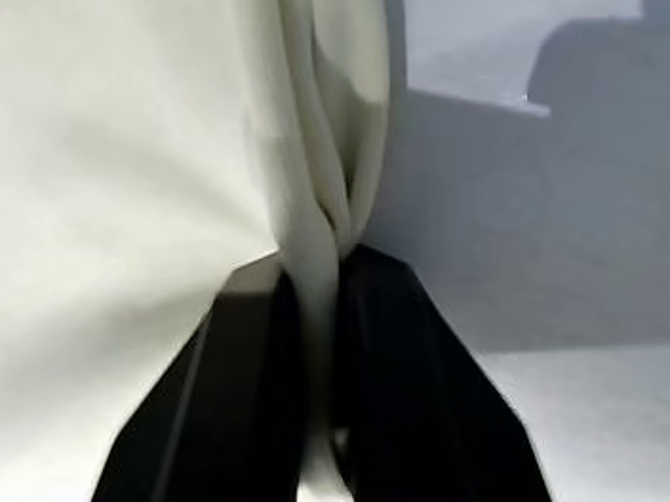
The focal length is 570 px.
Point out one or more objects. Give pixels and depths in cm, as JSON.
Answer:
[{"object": "T-shirt", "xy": [4, 113], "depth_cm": 12.4}]

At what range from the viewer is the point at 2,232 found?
0.128 m

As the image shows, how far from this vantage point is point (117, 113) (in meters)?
0.106

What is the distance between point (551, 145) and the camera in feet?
0.259

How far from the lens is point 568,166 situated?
78 mm

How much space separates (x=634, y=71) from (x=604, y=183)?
0.015 m

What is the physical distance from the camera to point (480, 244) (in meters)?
0.085

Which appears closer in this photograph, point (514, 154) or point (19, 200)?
point (514, 154)

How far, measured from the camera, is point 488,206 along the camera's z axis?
8.4 centimetres

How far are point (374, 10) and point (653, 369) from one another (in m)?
0.064

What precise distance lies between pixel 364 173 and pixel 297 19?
24 millimetres

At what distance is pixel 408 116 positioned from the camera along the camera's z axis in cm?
8.5

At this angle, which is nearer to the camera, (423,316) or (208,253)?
(423,316)

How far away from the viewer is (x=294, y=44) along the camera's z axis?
0.085 meters

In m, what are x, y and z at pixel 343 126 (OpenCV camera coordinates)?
(0.001, -0.019, 0.086)

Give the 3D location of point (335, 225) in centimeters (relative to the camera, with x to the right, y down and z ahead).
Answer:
(0.0, -0.4, 8.5)

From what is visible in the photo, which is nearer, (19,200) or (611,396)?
(611,396)
